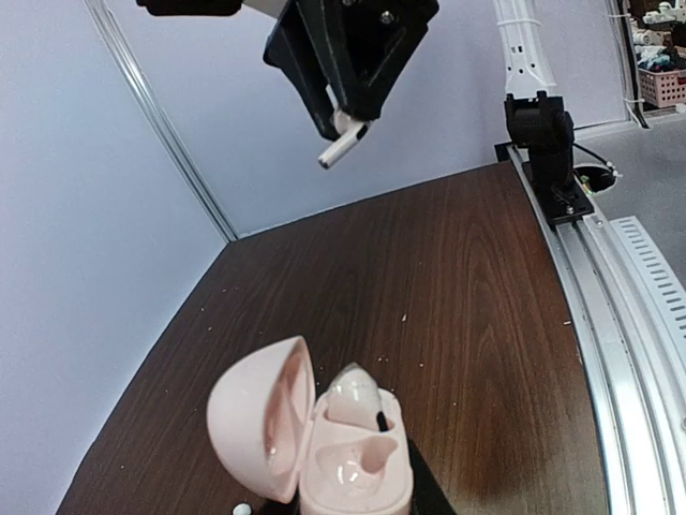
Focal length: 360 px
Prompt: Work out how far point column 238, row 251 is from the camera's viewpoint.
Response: 81.5 centimeters.

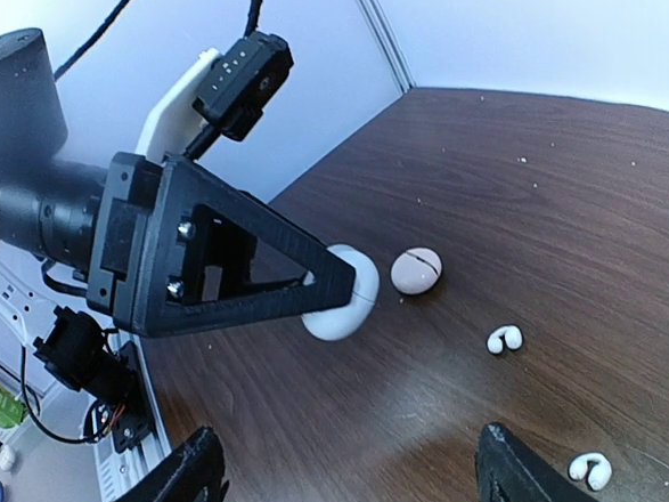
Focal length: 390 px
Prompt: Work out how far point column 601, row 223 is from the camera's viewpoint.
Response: 31.1 centimeters.

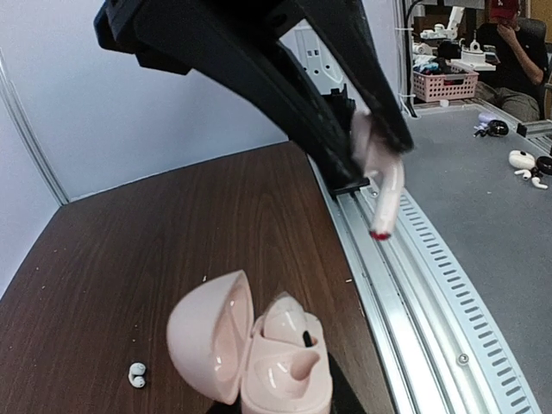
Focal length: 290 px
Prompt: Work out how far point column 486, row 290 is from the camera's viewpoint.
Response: 26.3 centimeters.

